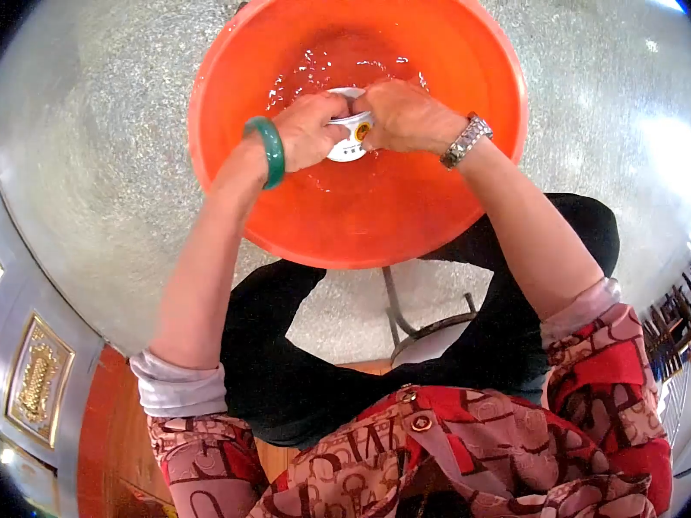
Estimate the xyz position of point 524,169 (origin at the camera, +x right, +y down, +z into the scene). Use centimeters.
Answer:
(41.9, -21.2, 49.6)

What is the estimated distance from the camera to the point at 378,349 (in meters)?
1.002

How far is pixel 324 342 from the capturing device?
951mm

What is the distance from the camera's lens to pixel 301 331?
89.2 cm

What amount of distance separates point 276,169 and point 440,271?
62.7 centimetres

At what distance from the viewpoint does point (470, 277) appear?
0.752 meters

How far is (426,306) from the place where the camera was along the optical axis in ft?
2.698

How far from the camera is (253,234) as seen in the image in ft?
0.924

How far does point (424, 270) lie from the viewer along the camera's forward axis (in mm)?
708

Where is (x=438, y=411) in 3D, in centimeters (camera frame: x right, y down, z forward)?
(5.7, 9.5, 13.8)

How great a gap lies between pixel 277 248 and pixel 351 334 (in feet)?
2.298

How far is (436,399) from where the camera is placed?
0.151m

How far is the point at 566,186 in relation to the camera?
517 millimetres

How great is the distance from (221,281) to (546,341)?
0.919ft

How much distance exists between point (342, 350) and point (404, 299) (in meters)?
0.375

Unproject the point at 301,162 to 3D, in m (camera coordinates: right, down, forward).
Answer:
(-0.036, -0.078, 0.203)
